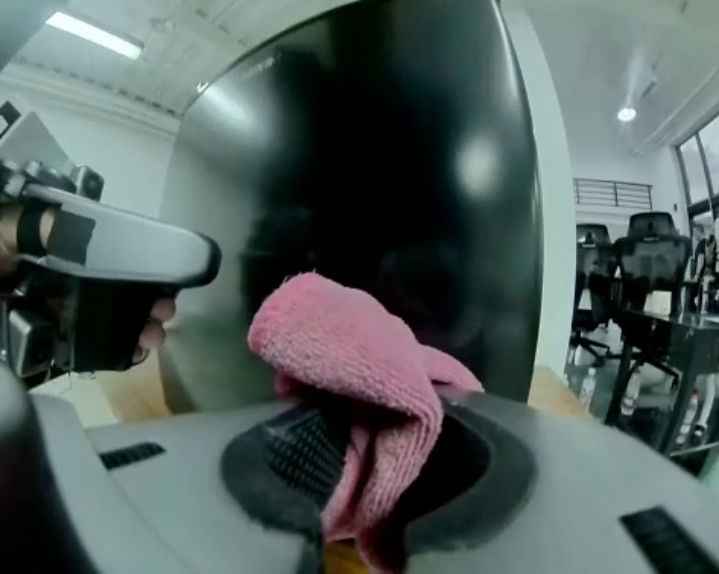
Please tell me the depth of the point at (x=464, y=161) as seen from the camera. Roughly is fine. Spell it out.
Twelve centimetres
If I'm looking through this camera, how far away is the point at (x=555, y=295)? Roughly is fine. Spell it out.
Seventy-two centimetres
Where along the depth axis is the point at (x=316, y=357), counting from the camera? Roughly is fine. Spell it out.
Eight centimetres
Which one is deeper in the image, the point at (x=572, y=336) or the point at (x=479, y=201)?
The point at (x=572, y=336)
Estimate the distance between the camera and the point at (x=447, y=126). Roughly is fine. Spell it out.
Twelve centimetres
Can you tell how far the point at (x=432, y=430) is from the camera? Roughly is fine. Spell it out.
Eight centimetres
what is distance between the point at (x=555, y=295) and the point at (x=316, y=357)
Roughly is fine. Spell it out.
One hundred centimetres
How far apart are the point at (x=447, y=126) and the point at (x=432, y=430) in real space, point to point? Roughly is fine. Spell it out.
Seventeen centimetres
